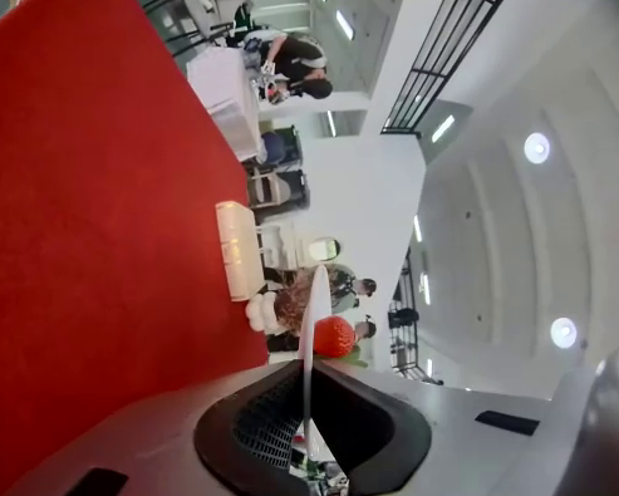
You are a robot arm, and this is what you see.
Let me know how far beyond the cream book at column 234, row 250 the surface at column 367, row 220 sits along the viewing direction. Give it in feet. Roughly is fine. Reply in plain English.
The offset in depth of the surface at column 367, row 220 relative to the cream book at column 234, row 250 is 10 ft.
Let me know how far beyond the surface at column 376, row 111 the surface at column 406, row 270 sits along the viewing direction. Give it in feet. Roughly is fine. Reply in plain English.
The offset in depth of the surface at column 406, row 270 relative to the surface at column 376, row 111 is 7 ft.
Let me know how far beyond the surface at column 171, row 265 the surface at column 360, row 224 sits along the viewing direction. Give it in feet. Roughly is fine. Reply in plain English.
The offset in depth of the surface at column 360, row 224 relative to the surface at column 171, row 265 is 10 ft.
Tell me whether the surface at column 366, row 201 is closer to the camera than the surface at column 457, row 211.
Yes
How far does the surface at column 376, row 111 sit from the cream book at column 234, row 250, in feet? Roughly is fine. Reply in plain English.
The real-world distance between the cream book at column 234, row 250 and the surface at column 376, row 111 is approximately 13 ft.
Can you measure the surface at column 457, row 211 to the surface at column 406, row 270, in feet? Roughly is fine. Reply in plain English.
Measured in 3D, the distance from the surface at column 457, row 211 to the surface at column 406, row 270 is 8 ft.
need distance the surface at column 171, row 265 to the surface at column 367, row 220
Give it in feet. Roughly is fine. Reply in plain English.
distance from the surface at column 171, row 265 to the surface at column 367, row 220 is roughly 11 ft
